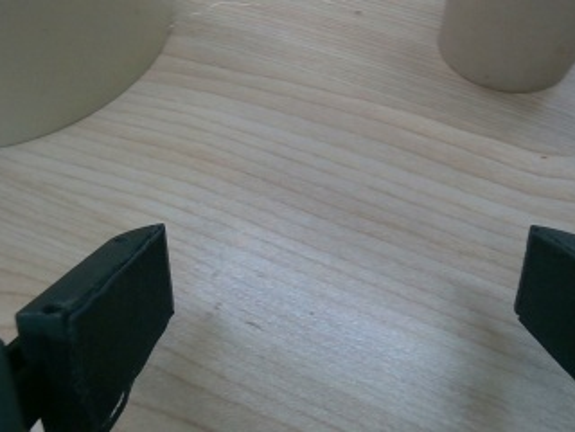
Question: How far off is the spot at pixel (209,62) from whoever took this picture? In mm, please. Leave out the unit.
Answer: 165

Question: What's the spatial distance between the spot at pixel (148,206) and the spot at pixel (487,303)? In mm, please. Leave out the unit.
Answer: 110

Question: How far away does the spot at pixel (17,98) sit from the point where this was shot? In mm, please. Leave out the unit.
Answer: 135

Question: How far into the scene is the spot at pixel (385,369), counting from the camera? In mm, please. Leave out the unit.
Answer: 103

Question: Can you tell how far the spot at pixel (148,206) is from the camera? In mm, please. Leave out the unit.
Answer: 132

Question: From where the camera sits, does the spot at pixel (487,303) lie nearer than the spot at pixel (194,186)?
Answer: yep

